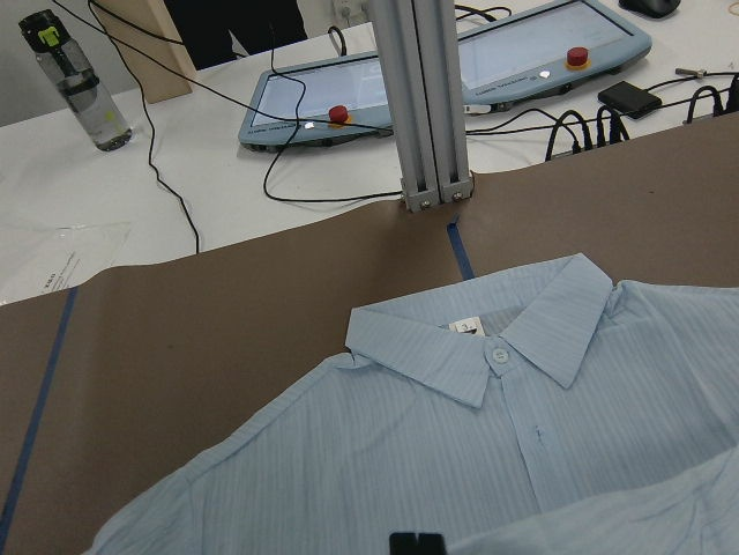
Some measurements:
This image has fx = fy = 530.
camera proximity the point at (398, 264) vs the point at (561, 502) - the point at (561, 502)
distance from the point at (109, 478) to the point at (669, 139) - 59.2 cm
spatial distance the point at (27, 155) to the point at (561, 502) - 110.8 cm
viewer distance to the point at (109, 478) - 41.2 cm
depth of the point at (27, 155) - 102.4 cm
